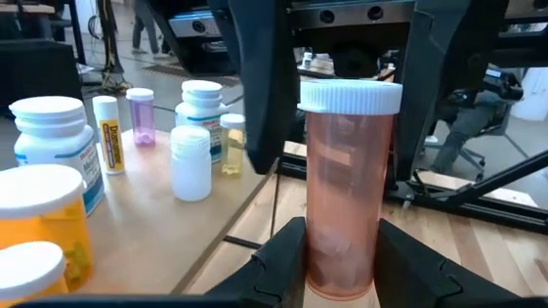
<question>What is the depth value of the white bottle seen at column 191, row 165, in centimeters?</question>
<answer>approx. 27cm</answer>
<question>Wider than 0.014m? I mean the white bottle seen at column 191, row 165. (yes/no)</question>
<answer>yes</answer>
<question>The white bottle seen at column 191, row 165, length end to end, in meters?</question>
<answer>approx. 0.07m</answer>
